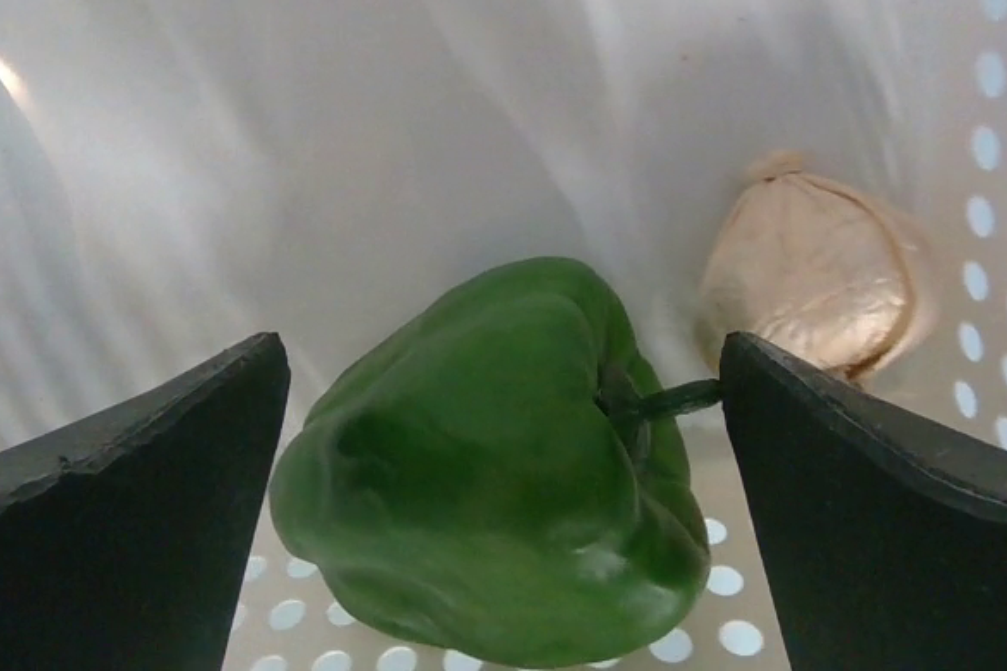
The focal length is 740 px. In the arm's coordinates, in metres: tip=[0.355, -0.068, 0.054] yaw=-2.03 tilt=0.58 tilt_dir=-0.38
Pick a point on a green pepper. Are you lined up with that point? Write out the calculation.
Green pepper: pixel (493, 465)
Spot straight below the gripper: (502, 346)
Gap right in the image: about 0.000 m
Gap up in the image: about -0.010 m
Image right, in the arm's axes = (cos(yaw), sin(yaw)) = (cos(-2.03), sin(-2.03)) = (-0.443, -0.896)
Image up, in the arm's axes = (-sin(yaw), cos(yaw)) = (0.896, -0.443)
Move = gap right * image right + gap up * image up = 0.000 * (-0.443, -0.896) + (-0.010) * (0.896, -0.443) = (-0.009, 0.004) m
Goal = tip + move = (0.355, -0.068) + (-0.009, 0.004) = (0.346, -0.064) m
Distance to move = sqrt((-0.009)^2 + 0.004^2) = 0.010 m
Lined up (within 0.02 m)? 0.010 < 0.02, so yes
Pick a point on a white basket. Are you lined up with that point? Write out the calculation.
White basket: pixel (286, 52)
Spot straight below the gripper: (502, 346)
Gap right in the image: about -0.051 m
Gap up in the image: about 0.056 m
Image right, in the arm's axes = (cos(yaw), sin(yaw)) = (cos(-2.03), sin(-2.03)) = (-0.443, -0.896)
Image up, in the arm's axes = (-sin(yaw), cos(yaw)) = (0.896, -0.443)
Move = gap right * image right + gap up * image up = -0.051 * (-0.443, -0.896) + 0.056 * (0.896, -0.443) = (0.073, 0.021) m
Goal = tip + move = (0.355, -0.068) + (0.073, 0.021) = (0.428, -0.047) m
Distance to move = sqrt(0.073^2 + 0.021^2) = 0.076 m
Lined up (within 0.02 m)? 0.076 >= 0.02, so no
